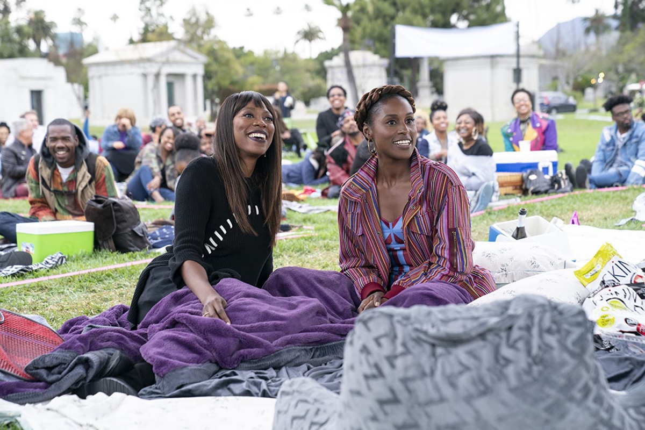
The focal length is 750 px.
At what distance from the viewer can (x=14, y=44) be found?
45.4 m

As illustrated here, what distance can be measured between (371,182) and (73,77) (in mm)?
42099

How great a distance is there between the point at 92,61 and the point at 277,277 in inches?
1421

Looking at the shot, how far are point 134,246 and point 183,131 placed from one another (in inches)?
216

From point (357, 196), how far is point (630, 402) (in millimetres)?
2215

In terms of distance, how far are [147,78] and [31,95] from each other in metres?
5.53

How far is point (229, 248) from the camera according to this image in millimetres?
4012

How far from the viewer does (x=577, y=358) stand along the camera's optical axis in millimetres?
1700

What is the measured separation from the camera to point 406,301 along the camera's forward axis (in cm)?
360

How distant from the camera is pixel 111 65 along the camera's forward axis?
3706cm

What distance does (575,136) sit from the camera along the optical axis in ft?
84.4

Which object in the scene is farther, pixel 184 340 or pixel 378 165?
pixel 378 165

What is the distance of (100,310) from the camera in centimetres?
497

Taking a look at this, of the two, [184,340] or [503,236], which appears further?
[503,236]

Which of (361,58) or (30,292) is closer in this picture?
(30,292)

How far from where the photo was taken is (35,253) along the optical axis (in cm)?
656

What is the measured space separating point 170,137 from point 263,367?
745 centimetres

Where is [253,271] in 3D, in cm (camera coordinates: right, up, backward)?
(-37, -31, -411)

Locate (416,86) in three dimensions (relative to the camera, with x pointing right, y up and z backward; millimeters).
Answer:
(5696, 7773, -45406)

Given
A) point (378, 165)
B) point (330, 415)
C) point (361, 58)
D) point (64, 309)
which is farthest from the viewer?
point (361, 58)

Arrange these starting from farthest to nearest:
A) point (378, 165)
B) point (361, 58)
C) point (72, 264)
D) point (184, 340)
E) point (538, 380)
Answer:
point (361, 58) > point (72, 264) > point (378, 165) > point (184, 340) > point (538, 380)

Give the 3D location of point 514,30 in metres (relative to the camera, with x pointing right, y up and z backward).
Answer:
(4.34, 4.17, -17.02)

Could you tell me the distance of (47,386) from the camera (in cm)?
327
